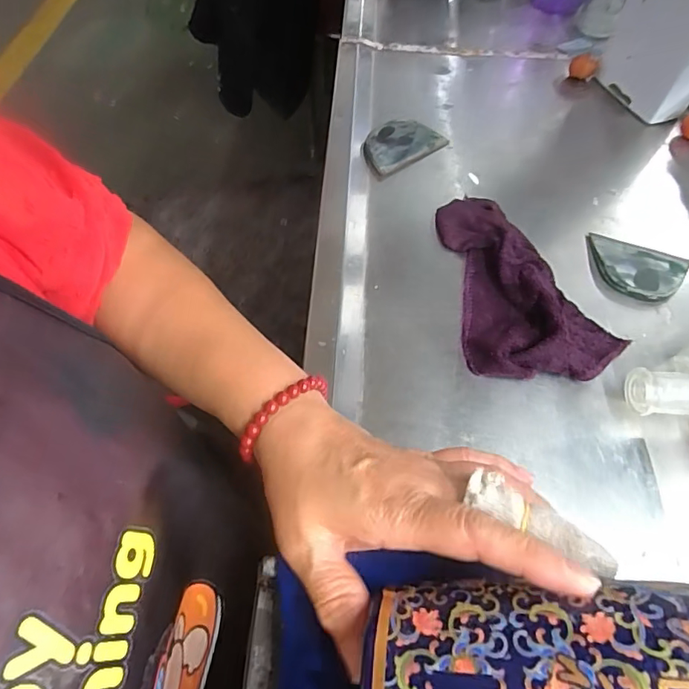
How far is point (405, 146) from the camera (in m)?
0.495
